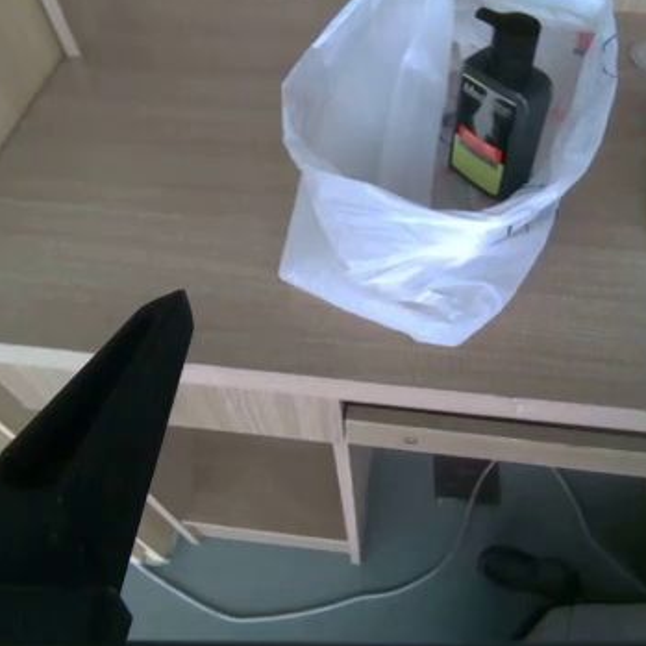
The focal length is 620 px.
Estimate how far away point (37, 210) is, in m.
0.476
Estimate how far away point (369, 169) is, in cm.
46.4
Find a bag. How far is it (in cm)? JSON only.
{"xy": [406, 248], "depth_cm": 34.9}
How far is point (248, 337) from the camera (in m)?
0.410
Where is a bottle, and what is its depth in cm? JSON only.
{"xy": [496, 110], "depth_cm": 41.7}
